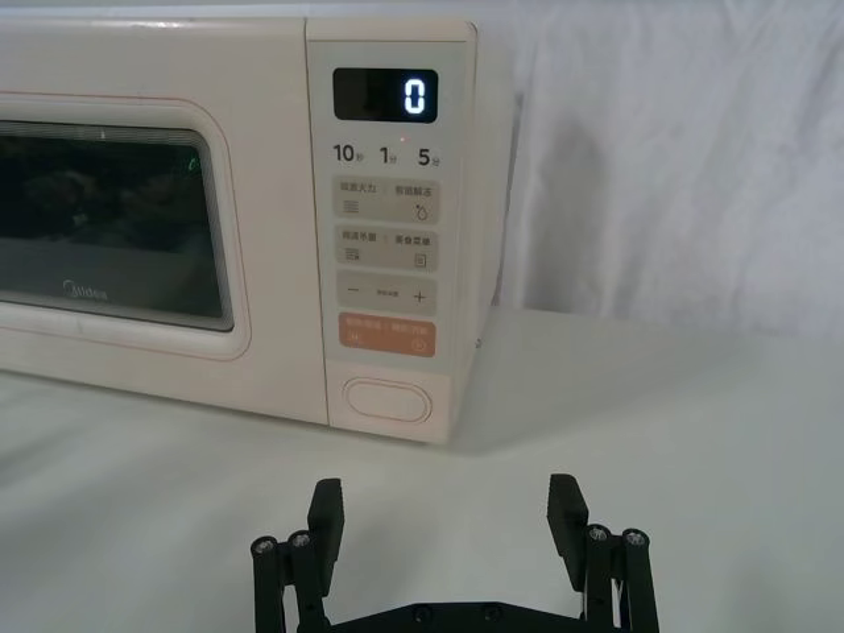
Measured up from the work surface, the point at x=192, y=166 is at eighteen centimetres.
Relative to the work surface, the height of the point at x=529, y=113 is nineteen centimetres.
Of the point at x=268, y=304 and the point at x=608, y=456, the point at x=268, y=304 is higher.
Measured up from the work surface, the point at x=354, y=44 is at twenty-four centimetres.
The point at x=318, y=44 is twenty-four centimetres above the work surface.
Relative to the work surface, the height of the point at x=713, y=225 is eight centimetres.
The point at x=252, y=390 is three centimetres above the work surface.
